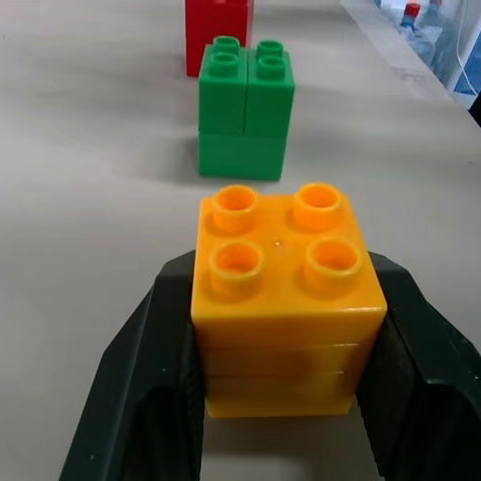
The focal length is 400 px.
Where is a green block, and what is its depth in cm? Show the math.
Location: (222, 72)
Edges: (198, 84), (245, 86)
Span in pixels = sqrt((245 - 198)**2 + (86 - 84)**2) = 47 px
Physical span ~ 1.5 cm
Depth = focal length * physical span / span in pixels = 400 * 1.5 / 47 = 12.8 cm
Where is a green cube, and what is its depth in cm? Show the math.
Location: (225, 155)
Edges: (199, 153), (282, 160)
Span in pixels = sqrt((282 - 199)**2 + (160 - 153)**2) = 83 px
Physical span ~ 3.0 cm
Depth = focal length * physical span / span in pixels = 400 * 3.0 / 83 = 14.5 cm
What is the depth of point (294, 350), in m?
0.069
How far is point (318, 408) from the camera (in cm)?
8.3
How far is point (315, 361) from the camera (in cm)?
7.2
